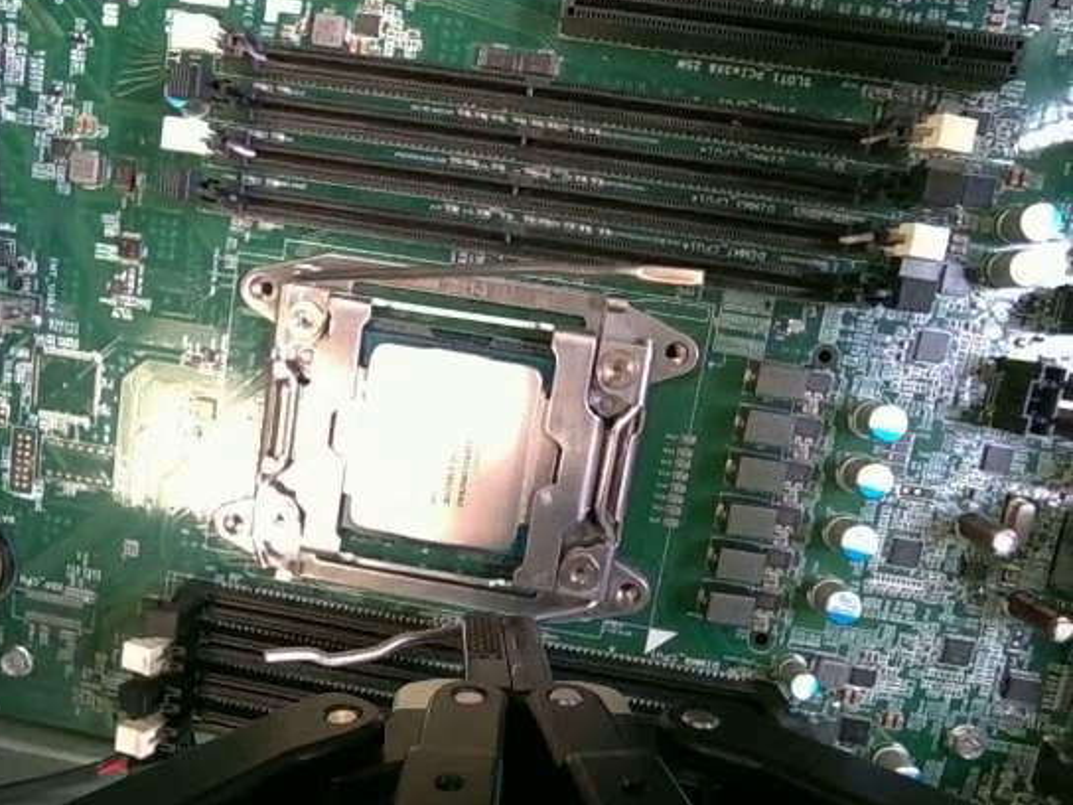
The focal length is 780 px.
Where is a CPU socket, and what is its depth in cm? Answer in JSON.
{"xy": [452, 427], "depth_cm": 17.0}
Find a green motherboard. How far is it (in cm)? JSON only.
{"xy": [83, 417], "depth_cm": 18.7}
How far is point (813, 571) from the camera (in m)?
0.176
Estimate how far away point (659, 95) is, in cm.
16.4
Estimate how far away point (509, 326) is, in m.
0.171
